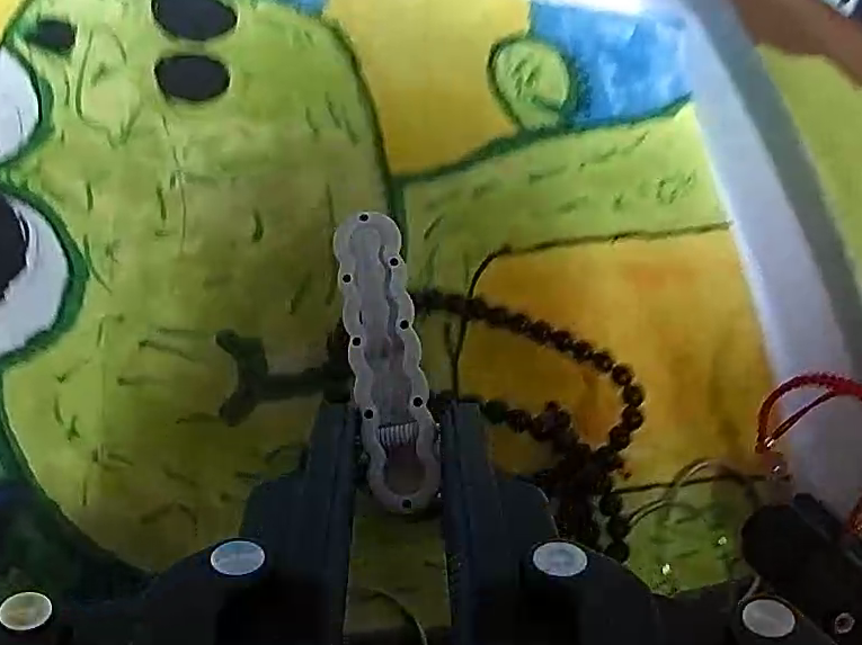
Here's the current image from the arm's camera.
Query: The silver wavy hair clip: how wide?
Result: roughly 1.3 centimeters
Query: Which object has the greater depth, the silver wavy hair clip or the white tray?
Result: the white tray
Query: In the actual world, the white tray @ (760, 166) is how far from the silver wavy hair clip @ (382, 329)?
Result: roughly 16.2 centimeters
